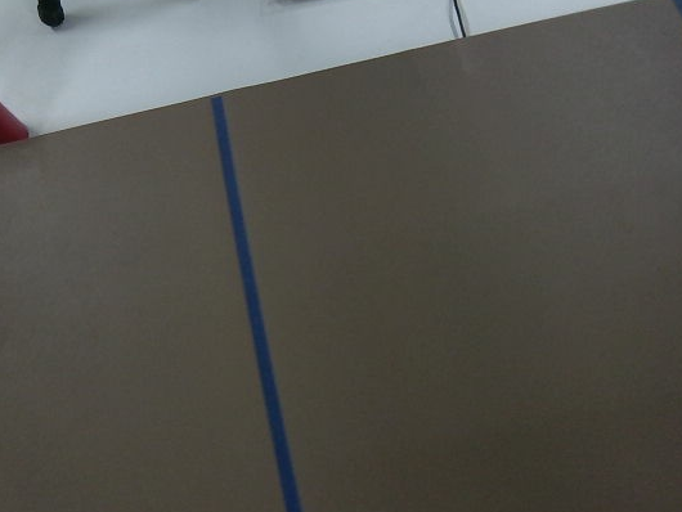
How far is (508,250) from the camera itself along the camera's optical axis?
450 millimetres

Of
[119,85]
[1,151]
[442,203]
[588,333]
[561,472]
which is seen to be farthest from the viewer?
[119,85]

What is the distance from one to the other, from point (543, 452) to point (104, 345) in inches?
12.45

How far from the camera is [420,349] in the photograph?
42.6 cm

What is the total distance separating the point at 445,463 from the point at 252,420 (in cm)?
13.3

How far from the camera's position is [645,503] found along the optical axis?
383 mm

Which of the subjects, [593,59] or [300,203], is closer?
[300,203]

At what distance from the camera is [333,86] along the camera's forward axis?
513 mm

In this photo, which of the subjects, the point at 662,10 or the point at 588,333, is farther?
the point at 662,10

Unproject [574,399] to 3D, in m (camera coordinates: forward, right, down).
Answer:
(0.409, 0.158, 0.097)

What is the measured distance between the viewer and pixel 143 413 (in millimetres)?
417

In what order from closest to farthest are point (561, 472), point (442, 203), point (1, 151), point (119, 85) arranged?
point (561, 472)
point (442, 203)
point (1, 151)
point (119, 85)

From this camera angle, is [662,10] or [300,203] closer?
[300,203]

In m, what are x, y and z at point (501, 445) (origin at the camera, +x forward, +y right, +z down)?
(0.400, 0.106, 0.126)

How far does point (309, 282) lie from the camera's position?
44.8cm

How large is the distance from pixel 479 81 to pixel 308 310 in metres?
0.244

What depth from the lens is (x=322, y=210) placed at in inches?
18.47

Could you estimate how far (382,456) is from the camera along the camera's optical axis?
15.79 inches

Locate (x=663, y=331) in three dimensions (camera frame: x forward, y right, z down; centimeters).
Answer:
(42.3, 22.5, 5.3)

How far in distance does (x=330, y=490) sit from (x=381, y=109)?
0.300m

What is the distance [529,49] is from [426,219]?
0.185 metres

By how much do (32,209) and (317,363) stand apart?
26.6 centimetres

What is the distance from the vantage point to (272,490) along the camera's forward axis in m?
0.396
